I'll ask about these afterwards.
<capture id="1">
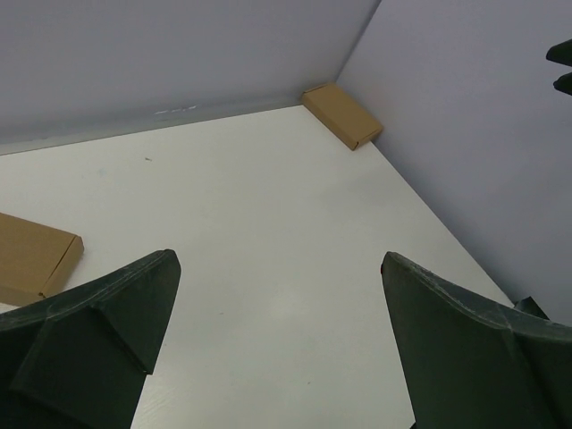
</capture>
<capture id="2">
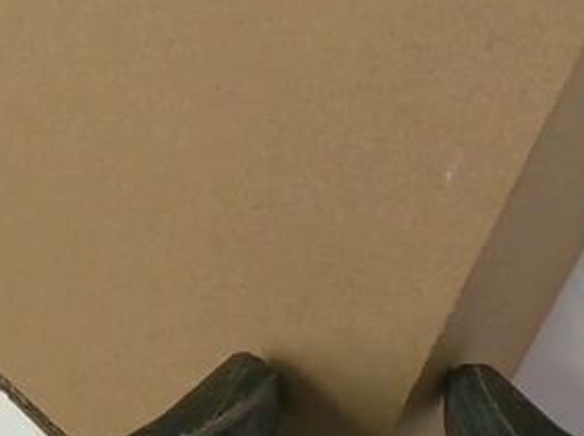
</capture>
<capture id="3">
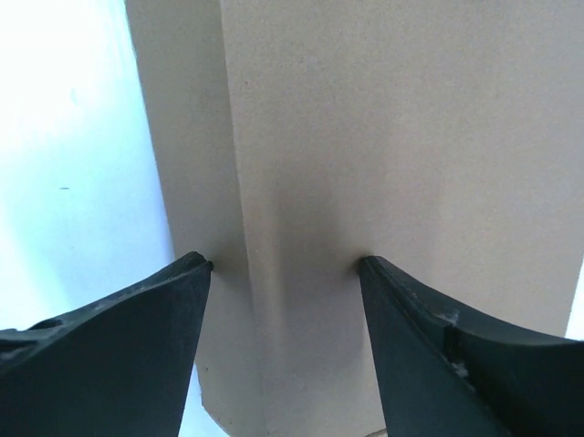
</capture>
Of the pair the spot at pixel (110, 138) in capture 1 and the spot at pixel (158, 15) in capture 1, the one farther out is the spot at pixel (110, 138) in capture 1.
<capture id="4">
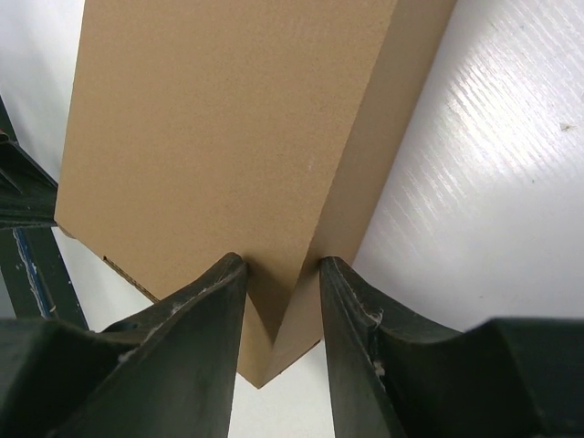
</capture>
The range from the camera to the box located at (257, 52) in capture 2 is 151 millimeters.
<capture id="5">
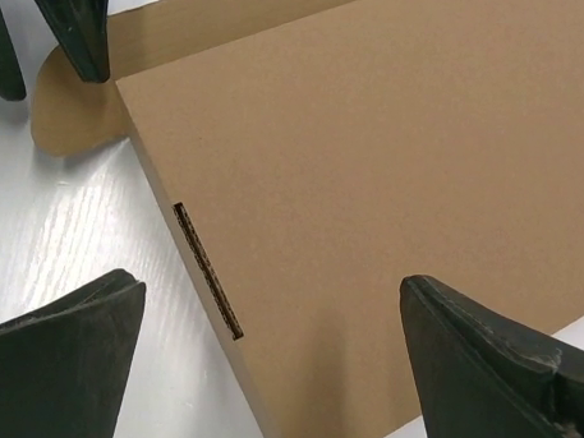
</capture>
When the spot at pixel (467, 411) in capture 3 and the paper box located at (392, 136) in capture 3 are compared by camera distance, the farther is the paper box located at (392, 136) in capture 3.
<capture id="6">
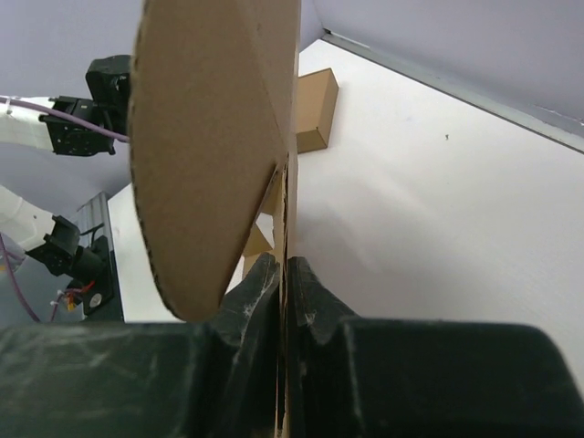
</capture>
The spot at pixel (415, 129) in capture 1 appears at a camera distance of 886 millimeters.
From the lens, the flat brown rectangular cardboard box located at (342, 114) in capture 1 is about 915 millimeters away.
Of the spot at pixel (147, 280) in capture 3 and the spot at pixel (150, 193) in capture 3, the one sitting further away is the spot at pixel (150, 193) in capture 3.
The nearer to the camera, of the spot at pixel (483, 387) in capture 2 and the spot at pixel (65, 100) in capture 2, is the spot at pixel (483, 387) in capture 2.
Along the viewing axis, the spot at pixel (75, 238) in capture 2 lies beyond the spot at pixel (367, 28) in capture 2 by 42 millimeters.
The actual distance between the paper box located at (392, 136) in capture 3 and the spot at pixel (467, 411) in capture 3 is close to 86 millimeters.
